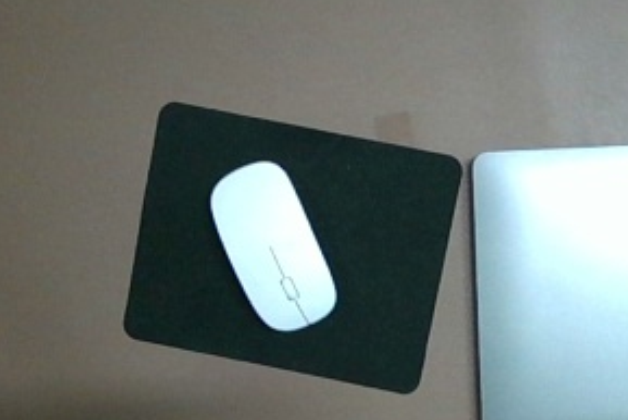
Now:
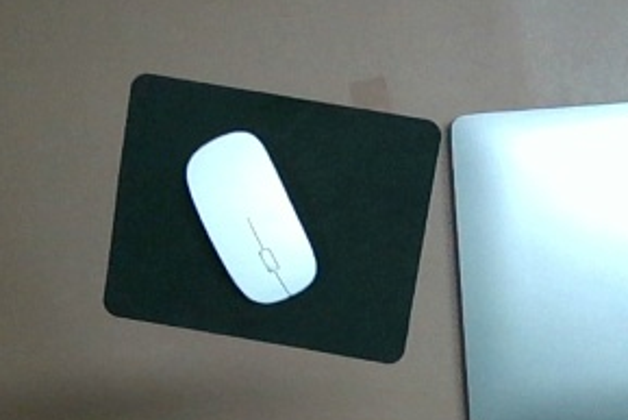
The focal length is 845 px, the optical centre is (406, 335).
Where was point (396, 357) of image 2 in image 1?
[412, 388]
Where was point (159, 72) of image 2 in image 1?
[187, 101]
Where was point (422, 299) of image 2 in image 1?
[439, 331]
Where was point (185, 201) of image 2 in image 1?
[209, 228]
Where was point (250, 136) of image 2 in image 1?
[275, 166]
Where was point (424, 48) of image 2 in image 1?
[449, 86]
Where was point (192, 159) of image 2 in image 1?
[217, 188]
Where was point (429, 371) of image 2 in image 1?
[444, 402]
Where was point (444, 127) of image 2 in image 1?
[465, 163]
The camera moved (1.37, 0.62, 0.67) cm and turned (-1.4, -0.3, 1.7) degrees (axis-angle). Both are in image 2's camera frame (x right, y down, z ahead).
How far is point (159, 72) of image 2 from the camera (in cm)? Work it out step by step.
Same point in image 1: (187, 101)
Lens distortion: small
Corrected for the turn = (187, 101) rotated by (1.4, 0.3, -1.7) degrees = (183, 86)
Disparity in x = 183 − 159 = 24 px
Pixels from centre = 183 − 406 = -223 px
Depth = (focal length × move right − pixels from centre × move ahead) / disparity = (845 × 1.37 − (-223) × 0.67) / 24 = (1157.65 − (-149.41)) / 24 = 1307.06 / 24 = 54.5 cm
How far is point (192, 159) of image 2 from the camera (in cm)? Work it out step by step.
Same point in image 1: (217, 188)
Lens distortion: small
Corrected for the turn = (217, 188) rotated by (1.4, 0.3, -1.7) degrees = (216, 172)
Disparity in x = 216 − 192 = 24 px
Pixels from centre = 216 − 406 = -190 px
Depth = (focal length × move right − pixels from centre × move ahead) / disparity = (845 × 1.37 − (-190) × 0.67) / 24 = (1157.65 − (-127.3)) / 24 = 1284.95 / 24 = 53.5 cm
